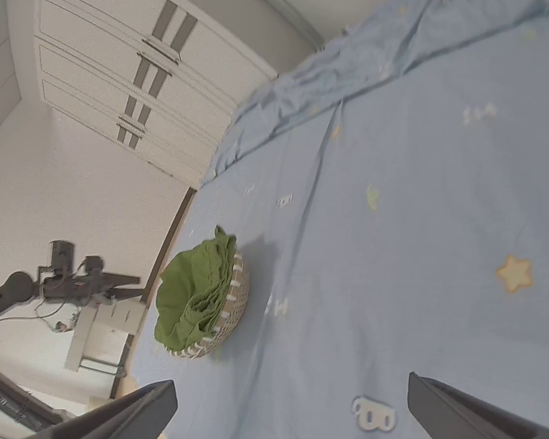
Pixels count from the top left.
[INFO] distance from the surface at (x=109, y=349) to the surface at (x=461, y=111): 374.6 cm
[INFO] the surface at (x=109, y=349) to the surface at (x=218, y=371) depth separation: 215.9 cm
[INFO] spatial distance the surface at (x=218, y=371) to the surface at (x=293, y=230): 31.3 cm
[INFO] d_depth(the surface at (x=308, y=88), the surface at (x=461, y=111)): 37.7 cm
